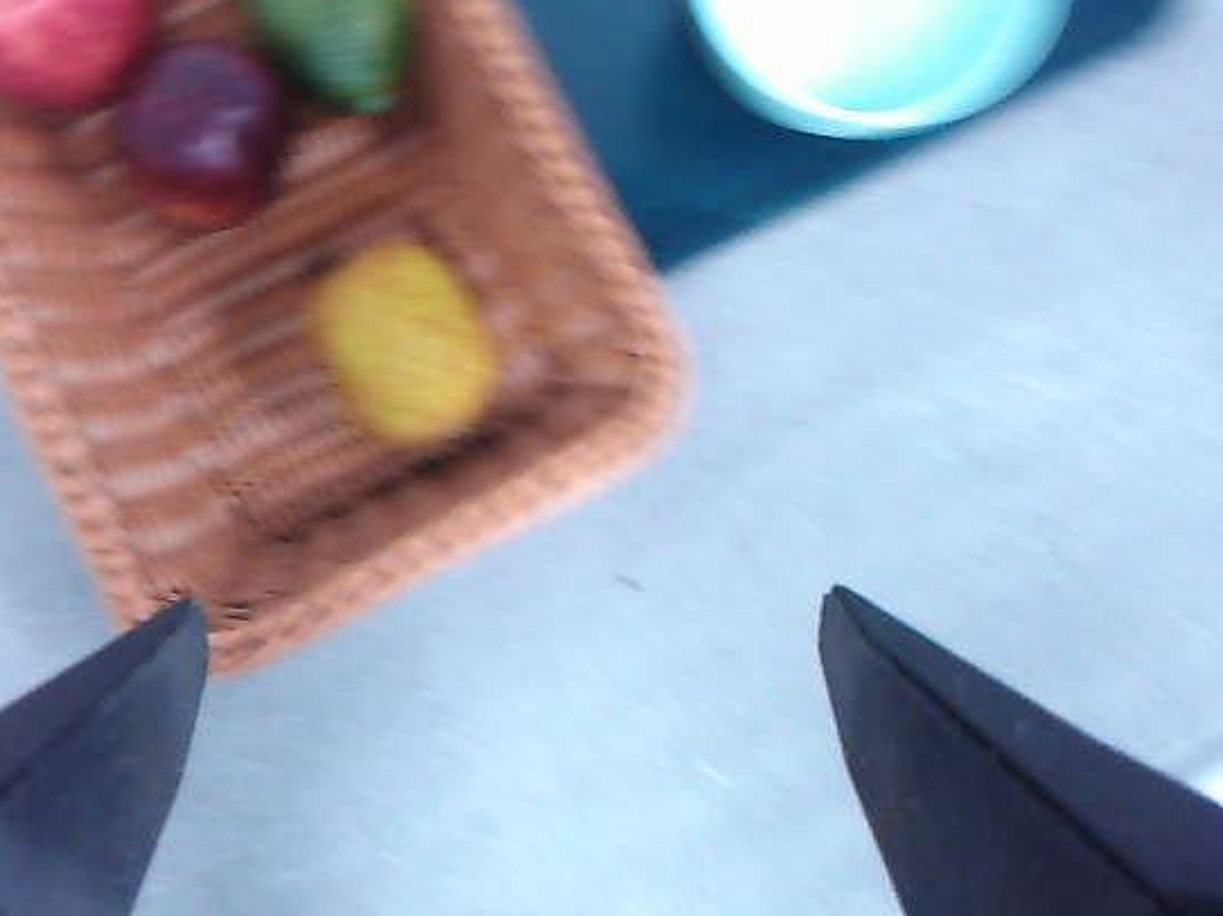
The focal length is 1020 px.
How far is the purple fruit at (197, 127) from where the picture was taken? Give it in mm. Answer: around 336 millimetres
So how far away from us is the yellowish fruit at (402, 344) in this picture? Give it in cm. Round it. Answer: around 33 centimetres
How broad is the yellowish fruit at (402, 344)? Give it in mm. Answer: around 55 millimetres
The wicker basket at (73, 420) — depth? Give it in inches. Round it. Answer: around 13 inches
